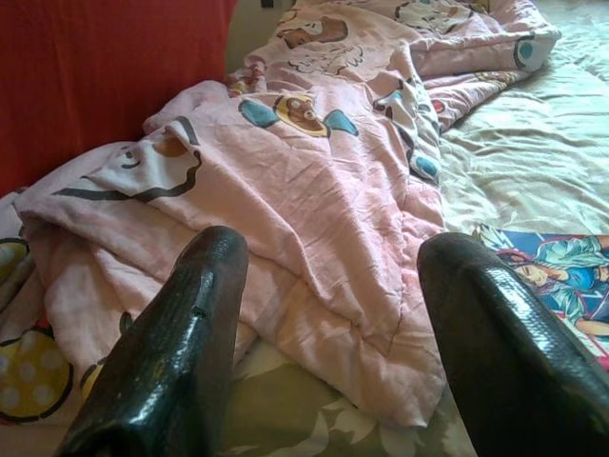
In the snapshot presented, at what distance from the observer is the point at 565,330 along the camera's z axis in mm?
60

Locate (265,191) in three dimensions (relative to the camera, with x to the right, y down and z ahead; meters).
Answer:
(-0.035, -0.033, 0.344)

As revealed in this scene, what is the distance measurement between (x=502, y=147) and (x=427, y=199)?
210mm

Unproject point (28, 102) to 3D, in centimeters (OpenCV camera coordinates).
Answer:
(-25.1, -11.5, 34.4)

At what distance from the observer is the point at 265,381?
11.83 inches

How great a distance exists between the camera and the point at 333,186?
34.9 centimetres

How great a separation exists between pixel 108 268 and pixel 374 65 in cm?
61.9

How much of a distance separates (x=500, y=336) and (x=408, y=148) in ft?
1.383

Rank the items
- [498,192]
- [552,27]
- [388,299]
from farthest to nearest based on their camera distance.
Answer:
[552,27] → [498,192] → [388,299]

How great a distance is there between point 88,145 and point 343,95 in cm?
32.7

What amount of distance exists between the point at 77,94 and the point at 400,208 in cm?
35.7

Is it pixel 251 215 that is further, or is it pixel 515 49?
pixel 515 49

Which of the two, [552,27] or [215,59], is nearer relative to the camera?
[215,59]

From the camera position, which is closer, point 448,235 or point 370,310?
point 448,235

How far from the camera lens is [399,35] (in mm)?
840

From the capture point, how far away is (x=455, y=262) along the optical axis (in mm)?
81

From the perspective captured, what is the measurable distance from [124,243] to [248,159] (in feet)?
0.433

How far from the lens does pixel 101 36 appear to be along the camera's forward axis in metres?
0.381

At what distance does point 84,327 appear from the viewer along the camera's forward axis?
0.876 feet

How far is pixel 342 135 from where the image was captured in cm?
43.3

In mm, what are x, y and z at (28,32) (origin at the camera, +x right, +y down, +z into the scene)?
(-226, -161, 310)

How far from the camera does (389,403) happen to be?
0.268 metres

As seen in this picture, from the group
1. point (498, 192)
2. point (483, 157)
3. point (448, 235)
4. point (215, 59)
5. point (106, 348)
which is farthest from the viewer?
point (215, 59)
